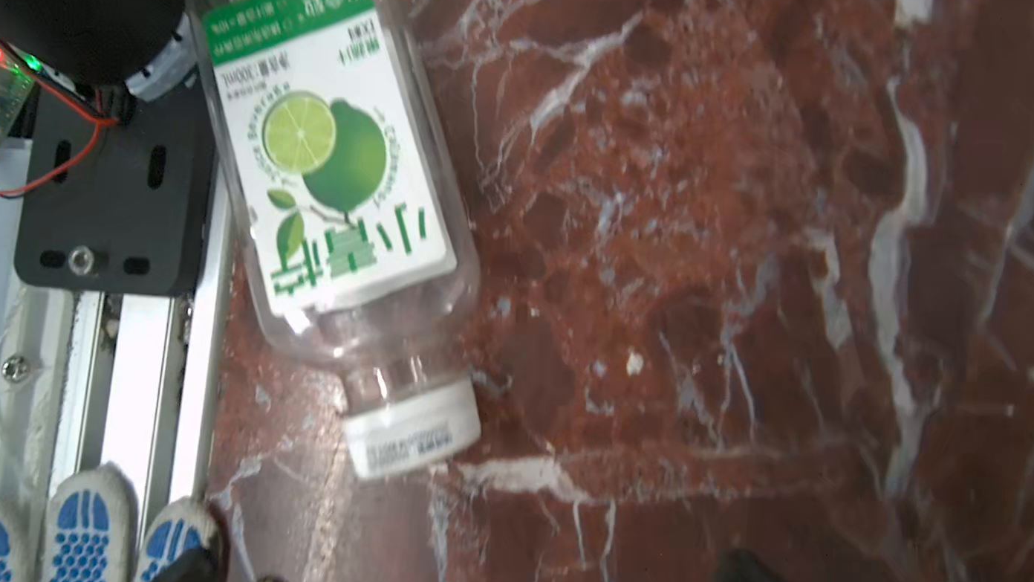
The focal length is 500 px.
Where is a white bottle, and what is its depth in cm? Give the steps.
Location: (362, 260)
Endpoints: (239, 228), (451, 168)
Size in pixels = √((451 − 239)² + (228 − 168)²) = 220 px
Actual size ≈ 6.5 cm
Distance = focal length × actual size / size in pixels = 500 × 6.5 / 220 = 14.8 cm
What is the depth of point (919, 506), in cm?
15.4
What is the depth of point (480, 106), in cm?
18.5
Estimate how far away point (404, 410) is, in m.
0.137
